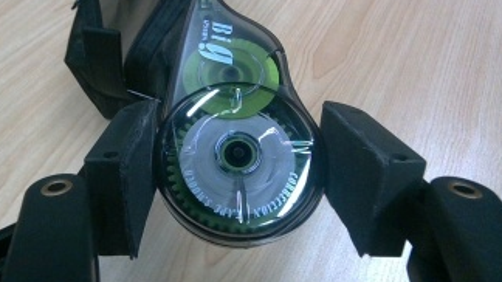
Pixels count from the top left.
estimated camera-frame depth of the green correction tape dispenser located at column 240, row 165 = 9.3 centimeters
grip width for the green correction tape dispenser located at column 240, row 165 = 4.8 centimeters
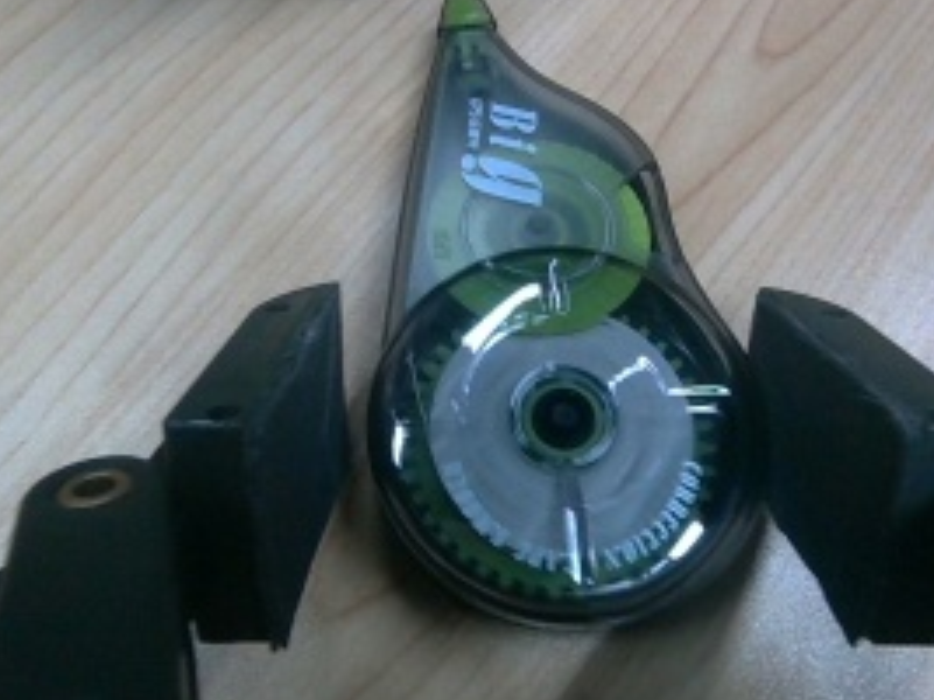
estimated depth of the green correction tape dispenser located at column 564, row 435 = 8.1 centimeters
